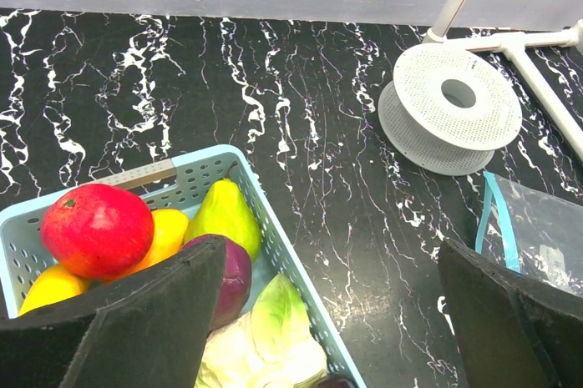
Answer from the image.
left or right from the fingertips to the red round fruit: left
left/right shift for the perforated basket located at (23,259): left by 10 inches
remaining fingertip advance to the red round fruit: 3 inches
